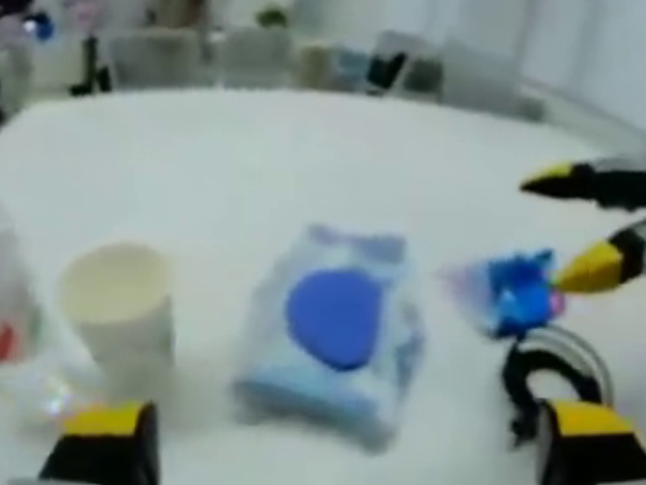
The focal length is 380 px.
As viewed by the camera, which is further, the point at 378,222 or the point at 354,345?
the point at 378,222

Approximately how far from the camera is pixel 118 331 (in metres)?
0.170

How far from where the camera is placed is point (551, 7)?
1963 mm

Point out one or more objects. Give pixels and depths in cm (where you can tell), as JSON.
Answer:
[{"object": "round white table", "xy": [299, 167], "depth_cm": 56.9}, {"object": "coiled black cable", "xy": [556, 368]}, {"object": "paper cup", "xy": [121, 318], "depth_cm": 16.9}, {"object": "blue lid", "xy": [330, 331], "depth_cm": 27.7}, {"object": "small blue packet", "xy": [520, 292], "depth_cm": 34.9}]

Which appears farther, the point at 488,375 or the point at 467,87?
the point at 467,87

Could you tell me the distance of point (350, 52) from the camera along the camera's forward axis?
2785 mm

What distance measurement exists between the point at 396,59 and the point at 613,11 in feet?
5.186

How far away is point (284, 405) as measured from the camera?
0.229 meters

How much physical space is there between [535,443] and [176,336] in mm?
280

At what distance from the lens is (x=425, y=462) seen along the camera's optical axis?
0.670ft

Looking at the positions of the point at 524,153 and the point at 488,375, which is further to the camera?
the point at 524,153

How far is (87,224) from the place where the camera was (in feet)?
1.189

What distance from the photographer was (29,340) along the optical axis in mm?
151

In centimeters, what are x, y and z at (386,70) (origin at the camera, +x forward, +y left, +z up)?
(242.1, -42.7, 120.7)

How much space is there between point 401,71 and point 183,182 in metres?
2.138

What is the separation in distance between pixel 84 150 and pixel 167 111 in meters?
0.278

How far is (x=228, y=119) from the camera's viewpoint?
741 millimetres

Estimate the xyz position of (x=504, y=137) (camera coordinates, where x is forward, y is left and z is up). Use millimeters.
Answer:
(1091, -586, 345)
